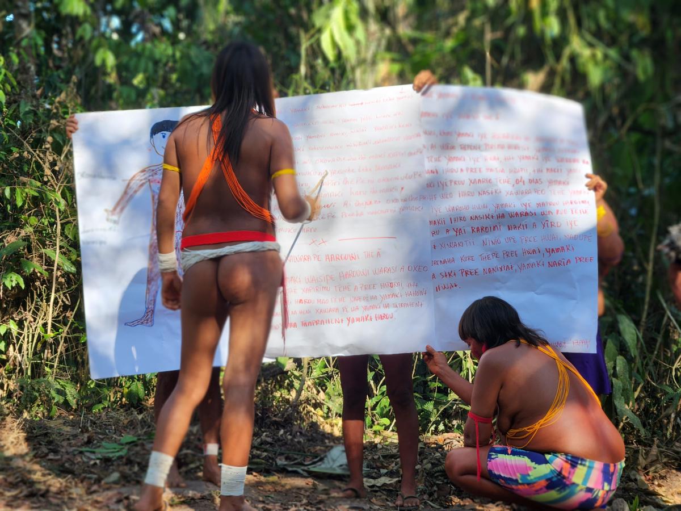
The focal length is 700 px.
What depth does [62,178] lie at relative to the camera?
4.04m

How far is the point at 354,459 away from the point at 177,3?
636 cm

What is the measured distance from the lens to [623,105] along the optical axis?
8.88 metres

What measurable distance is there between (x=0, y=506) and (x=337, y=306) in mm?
1643

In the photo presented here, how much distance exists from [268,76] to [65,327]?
204 centimetres

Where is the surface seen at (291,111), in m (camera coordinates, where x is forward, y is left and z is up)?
(3.53, 0.24, 0.73)

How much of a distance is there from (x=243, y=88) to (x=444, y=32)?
28.1 feet

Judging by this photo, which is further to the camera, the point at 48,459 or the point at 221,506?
the point at 48,459

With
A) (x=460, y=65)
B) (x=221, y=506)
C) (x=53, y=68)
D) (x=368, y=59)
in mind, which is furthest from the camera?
(x=460, y=65)

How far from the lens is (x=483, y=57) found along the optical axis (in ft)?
33.1

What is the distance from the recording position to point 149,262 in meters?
3.44

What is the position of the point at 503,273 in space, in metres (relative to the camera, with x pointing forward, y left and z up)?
(3.44, -0.80, -0.09)

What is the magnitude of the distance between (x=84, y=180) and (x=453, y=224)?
1835mm

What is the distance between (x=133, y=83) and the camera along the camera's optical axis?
22.0ft

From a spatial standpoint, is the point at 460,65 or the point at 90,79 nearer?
the point at 90,79

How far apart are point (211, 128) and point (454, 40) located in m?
7.50

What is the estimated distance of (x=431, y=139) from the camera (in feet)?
11.4

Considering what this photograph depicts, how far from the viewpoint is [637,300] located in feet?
17.4

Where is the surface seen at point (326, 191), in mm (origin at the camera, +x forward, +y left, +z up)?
(3475, 72, 320)

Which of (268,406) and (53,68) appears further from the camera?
(53,68)

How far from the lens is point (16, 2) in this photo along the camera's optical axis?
18.5ft

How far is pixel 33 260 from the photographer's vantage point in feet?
12.7

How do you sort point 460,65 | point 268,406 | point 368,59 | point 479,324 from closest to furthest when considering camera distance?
point 479,324
point 268,406
point 368,59
point 460,65
